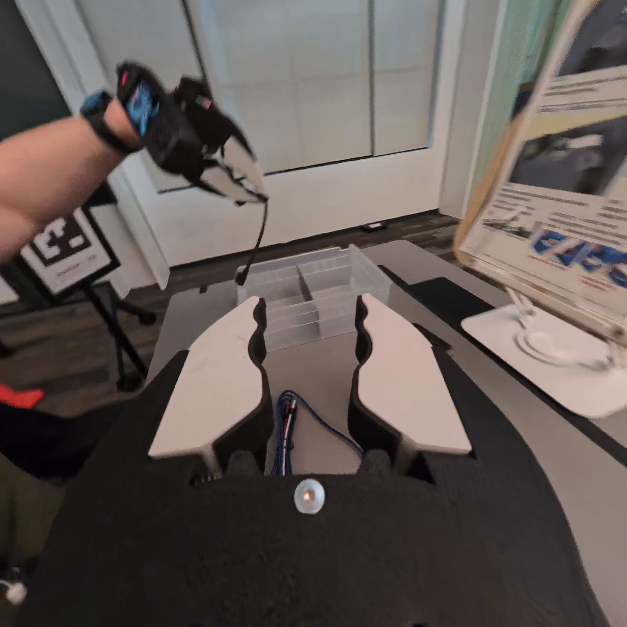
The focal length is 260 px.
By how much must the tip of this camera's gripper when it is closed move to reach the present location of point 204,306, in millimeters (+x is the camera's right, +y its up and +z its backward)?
(-282, 11, -538)

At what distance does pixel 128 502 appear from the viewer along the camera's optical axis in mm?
53

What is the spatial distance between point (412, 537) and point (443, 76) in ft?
12.45

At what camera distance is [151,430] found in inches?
2.61

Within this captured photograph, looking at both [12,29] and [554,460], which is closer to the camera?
[554,460]

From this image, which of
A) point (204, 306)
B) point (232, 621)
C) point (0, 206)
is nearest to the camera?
point (232, 621)

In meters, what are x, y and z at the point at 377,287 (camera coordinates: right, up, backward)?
(0.115, 0.046, -0.471)

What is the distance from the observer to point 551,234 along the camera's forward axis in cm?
33.4

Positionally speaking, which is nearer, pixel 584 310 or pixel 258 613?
pixel 258 613

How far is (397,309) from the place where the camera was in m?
0.57

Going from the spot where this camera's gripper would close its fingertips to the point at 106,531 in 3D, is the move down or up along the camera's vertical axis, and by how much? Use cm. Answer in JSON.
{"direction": "down", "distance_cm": 4.8}

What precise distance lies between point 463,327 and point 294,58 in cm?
293.3

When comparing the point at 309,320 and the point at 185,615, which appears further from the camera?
the point at 309,320

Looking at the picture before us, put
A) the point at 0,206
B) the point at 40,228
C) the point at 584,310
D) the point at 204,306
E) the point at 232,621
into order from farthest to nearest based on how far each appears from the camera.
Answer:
1. the point at 204,306
2. the point at 40,228
3. the point at 0,206
4. the point at 584,310
5. the point at 232,621

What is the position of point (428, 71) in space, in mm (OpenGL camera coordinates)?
(1161, 2446, -2653)

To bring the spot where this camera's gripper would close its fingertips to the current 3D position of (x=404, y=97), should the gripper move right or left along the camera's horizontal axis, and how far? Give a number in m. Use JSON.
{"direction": "right", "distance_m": 0.940}

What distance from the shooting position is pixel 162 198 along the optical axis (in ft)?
8.10

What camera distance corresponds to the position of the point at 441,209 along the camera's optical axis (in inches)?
132.06

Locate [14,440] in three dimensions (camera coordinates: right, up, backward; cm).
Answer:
(-60.3, -25.6, -53.0)

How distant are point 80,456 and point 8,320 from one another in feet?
9.55

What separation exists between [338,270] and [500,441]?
0.61 m

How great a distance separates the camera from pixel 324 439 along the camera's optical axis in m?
0.35

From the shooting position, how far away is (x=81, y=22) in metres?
1.82

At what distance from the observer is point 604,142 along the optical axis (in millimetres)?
290

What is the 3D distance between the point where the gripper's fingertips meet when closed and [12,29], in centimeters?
155.2

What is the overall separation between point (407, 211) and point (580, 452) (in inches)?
134.64

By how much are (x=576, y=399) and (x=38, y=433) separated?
0.98m
